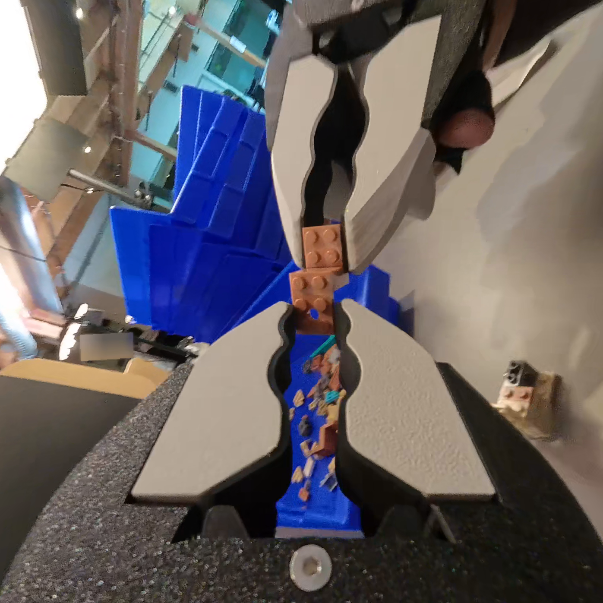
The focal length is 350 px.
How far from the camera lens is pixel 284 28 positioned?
0.570ft

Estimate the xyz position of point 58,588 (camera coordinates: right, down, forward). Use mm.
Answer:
(-35, 42, 49)

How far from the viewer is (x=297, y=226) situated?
15.0cm

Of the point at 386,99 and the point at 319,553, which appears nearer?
the point at 319,553

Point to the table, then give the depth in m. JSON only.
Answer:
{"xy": [595, 276], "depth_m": 0.179}

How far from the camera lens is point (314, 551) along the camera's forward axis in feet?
0.160

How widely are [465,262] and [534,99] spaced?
0.132 meters

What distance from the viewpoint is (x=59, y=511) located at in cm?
5.9

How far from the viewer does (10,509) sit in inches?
17.53

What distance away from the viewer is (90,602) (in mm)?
44

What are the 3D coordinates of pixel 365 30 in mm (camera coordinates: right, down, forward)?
(27, -111, 154)

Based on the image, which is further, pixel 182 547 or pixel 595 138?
pixel 595 138

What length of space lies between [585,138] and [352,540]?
275 millimetres

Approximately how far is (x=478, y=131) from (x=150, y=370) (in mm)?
1941

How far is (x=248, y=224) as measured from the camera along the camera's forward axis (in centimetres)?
38.5

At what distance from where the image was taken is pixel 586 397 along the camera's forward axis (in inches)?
6.26

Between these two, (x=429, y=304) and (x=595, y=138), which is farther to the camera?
(x=429, y=304)
